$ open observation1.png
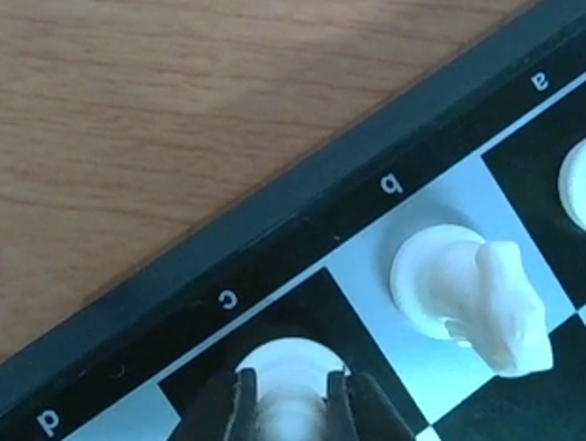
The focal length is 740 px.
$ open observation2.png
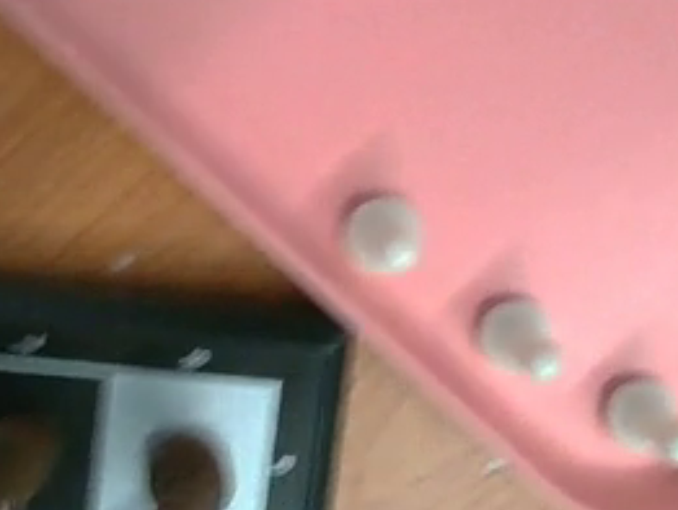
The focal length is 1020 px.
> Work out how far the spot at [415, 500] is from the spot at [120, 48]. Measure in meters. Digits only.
0.116
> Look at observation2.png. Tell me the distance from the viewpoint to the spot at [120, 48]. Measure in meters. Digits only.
0.199
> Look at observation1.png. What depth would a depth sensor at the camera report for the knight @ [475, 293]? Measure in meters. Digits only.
0.100
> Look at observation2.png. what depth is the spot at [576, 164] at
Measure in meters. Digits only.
0.216
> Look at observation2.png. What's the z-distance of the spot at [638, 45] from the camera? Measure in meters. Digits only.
0.213
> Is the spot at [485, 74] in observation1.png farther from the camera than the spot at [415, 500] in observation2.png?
no
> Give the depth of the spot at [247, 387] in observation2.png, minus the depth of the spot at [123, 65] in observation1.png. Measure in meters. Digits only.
0.075
